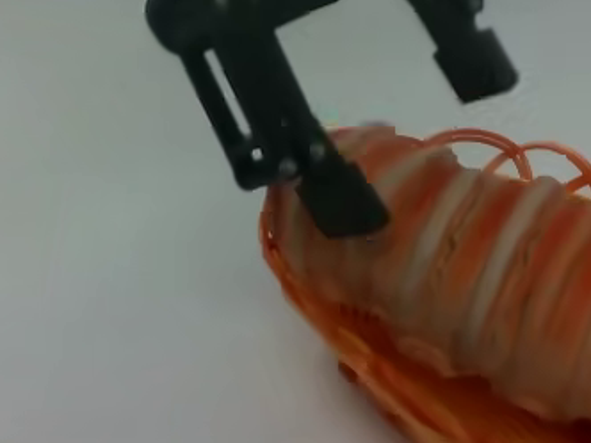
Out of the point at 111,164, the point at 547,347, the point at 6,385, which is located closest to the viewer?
the point at 547,347

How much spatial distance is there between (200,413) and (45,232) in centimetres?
12.5

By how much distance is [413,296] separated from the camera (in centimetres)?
27.1

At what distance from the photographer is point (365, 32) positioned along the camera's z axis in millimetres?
602

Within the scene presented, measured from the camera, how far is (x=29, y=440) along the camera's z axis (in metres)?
0.305

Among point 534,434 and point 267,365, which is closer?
point 534,434

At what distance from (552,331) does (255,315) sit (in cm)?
12.4

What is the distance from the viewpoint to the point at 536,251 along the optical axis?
262 millimetres

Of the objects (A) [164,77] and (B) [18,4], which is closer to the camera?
(A) [164,77]

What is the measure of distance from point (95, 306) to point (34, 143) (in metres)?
0.140

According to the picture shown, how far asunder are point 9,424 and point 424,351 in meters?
0.121

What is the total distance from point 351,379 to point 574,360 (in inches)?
3.36

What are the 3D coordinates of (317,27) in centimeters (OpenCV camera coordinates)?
(1.3, -11.1, 61.2)

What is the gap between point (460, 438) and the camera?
0.855ft

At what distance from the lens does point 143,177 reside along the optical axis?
448 mm

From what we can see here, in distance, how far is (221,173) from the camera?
1.478ft

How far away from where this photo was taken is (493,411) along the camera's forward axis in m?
0.290

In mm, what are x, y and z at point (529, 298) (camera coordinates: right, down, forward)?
(55, 18, 260)

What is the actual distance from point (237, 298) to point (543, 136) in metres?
0.183

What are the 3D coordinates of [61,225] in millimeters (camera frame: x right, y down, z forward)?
(-90, 1, 411)

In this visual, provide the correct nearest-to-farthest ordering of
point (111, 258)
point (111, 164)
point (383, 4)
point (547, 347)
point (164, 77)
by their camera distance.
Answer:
point (547, 347)
point (111, 258)
point (111, 164)
point (164, 77)
point (383, 4)

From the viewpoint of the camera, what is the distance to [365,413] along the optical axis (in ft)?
1.033
